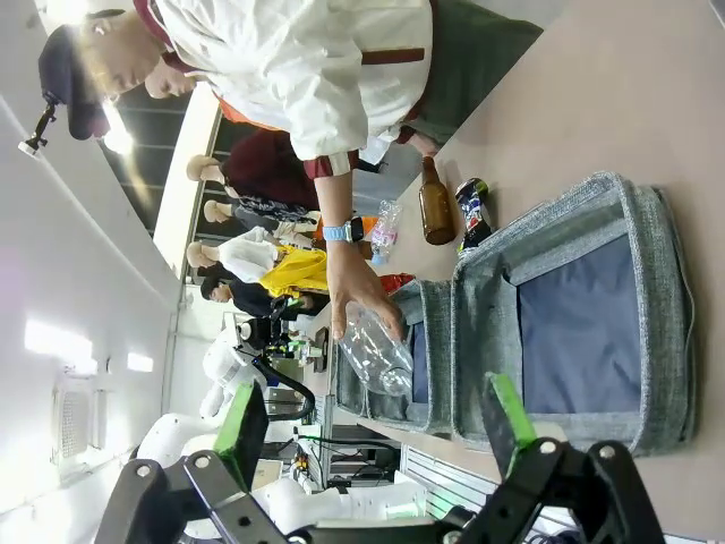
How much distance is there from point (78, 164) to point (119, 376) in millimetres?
2035

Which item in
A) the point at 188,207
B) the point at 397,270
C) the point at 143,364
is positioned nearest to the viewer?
the point at 397,270

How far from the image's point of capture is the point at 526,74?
1.687 ft

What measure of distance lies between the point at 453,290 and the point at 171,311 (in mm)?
5436

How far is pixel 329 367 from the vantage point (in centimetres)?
225.7

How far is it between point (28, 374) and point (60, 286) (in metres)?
0.691

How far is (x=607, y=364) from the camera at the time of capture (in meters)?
0.337

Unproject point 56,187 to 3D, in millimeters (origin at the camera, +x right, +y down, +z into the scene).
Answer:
(-1989, -601, 2084)

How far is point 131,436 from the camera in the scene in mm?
3580

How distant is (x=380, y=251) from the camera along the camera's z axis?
1070 millimetres

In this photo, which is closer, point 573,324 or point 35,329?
point 573,324

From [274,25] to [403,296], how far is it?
488 mm

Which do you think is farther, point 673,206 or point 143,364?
point 143,364

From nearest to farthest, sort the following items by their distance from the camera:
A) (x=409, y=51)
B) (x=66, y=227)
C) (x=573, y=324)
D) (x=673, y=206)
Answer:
(x=673, y=206)
(x=573, y=324)
(x=409, y=51)
(x=66, y=227)

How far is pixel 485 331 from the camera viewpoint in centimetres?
51.5

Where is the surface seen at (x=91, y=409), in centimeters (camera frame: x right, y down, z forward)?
(-220.9, 104.9, 270.5)

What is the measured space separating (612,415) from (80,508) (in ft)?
11.307

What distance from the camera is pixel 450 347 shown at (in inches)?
19.74

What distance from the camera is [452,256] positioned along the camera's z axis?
0.722 metres

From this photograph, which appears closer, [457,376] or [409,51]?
[457,376]

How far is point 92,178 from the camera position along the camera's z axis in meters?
2.583

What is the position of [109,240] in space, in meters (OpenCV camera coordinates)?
(-2.190, -0.342, 3.065)

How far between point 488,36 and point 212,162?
1.995 metres
